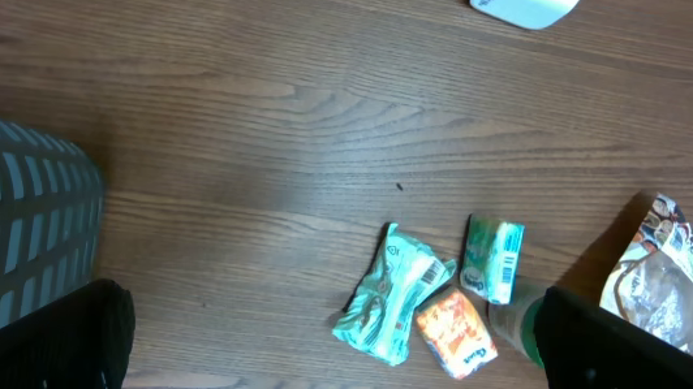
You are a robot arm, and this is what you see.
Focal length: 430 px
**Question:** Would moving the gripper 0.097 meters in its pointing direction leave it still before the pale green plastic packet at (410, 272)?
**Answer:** yes

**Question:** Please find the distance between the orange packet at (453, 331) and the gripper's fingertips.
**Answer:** 36.0 centimeters, roughly.

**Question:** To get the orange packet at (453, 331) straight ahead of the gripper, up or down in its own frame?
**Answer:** In gripper coordinates, the vertical direction toward the orange packet at (453, 331) is down.

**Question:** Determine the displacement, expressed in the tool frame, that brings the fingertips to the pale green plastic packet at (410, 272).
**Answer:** You'd move 7.6 centimeters to the right, 20.1 centimeters down and 23.8 centimeters forward.

